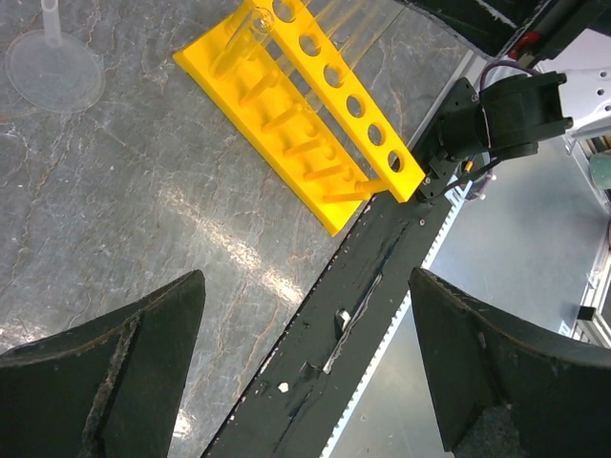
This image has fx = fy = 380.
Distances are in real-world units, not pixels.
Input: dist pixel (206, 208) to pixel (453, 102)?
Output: ~38.0 centimeters.
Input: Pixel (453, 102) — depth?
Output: ~52.3 centimeters.
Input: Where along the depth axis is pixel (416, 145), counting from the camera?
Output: ~48.7 centimeters.
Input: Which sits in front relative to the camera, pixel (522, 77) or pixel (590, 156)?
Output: Pixel (522, 77).
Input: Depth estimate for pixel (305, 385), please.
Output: ~39.0 centimeters.
